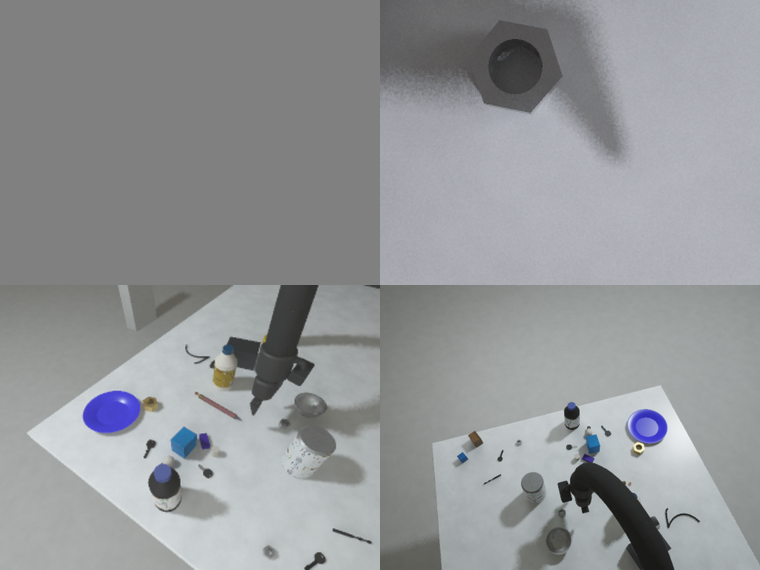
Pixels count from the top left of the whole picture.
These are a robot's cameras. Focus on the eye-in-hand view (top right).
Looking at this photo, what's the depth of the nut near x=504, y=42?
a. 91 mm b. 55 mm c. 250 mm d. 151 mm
d. 151 mm
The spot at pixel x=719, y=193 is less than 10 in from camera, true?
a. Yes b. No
a. Yes
